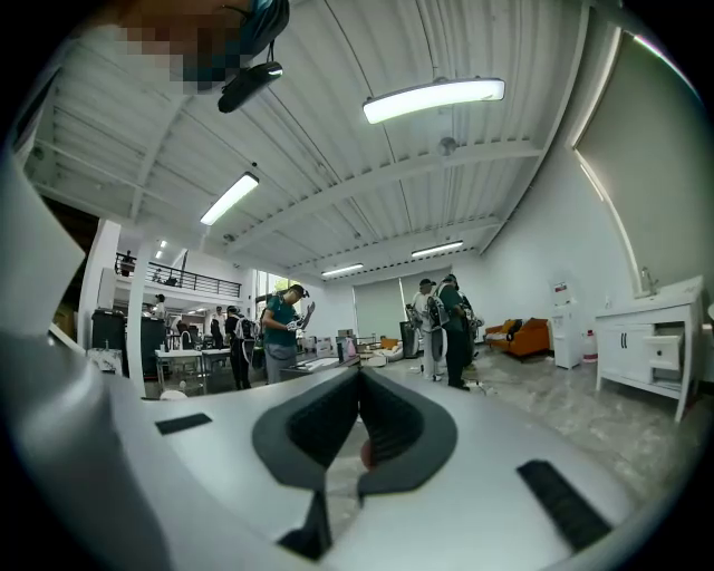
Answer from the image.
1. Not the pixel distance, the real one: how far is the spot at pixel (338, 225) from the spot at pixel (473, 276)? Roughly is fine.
About 14 ft, straight-line.
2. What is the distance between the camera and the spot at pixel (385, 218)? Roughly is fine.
Somewhere near 10 ft.
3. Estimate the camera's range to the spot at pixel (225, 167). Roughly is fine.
5 ft.
